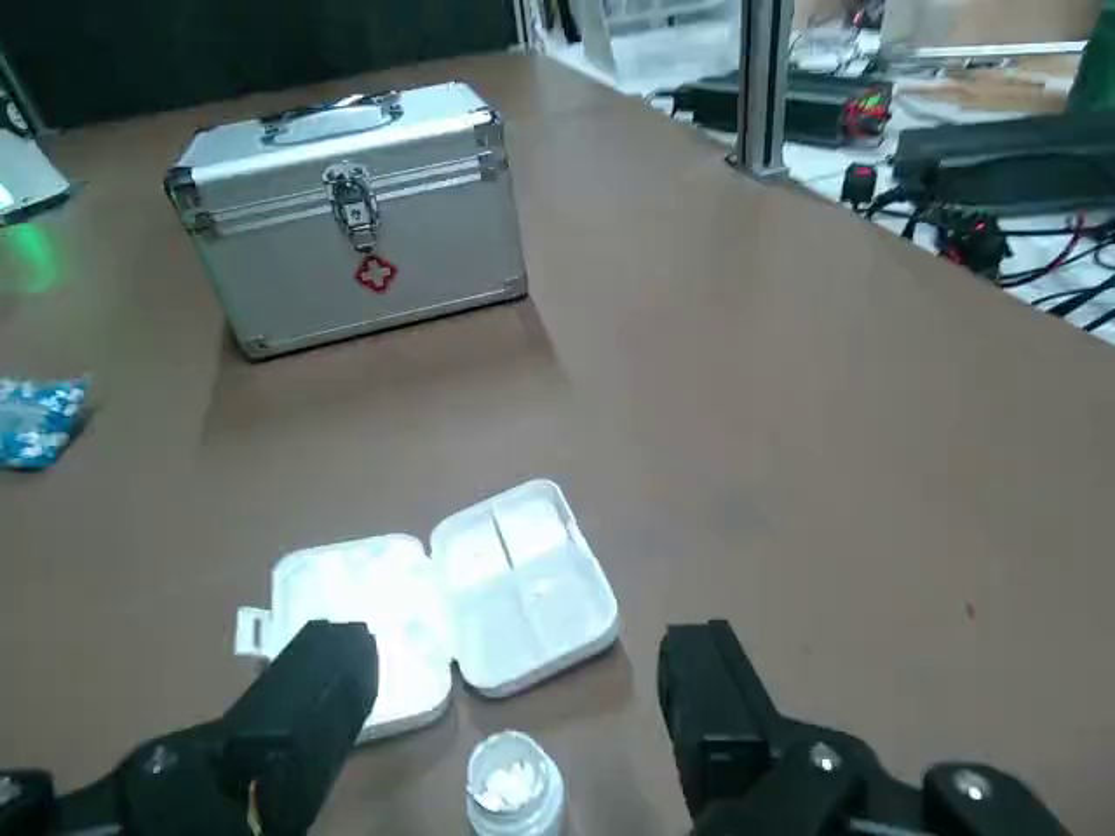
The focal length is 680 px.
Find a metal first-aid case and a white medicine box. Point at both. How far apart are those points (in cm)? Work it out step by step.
Metal first-aid case: at (354, 216), depth ≈ 51.0 cm
White medicine box: at (509, 600), depth ≈ 31.7 cm
Difference in the image plane ≈ 27.5 cm
Depth difference = 51.0 - 31.7 = 19.3 cm
Distance = √(difference in the image plane² + depth difference²) = √(27.5² + 19.3²) = 33.6 cm
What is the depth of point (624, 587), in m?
0.339
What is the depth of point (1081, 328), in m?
0.473
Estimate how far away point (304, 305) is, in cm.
54.4
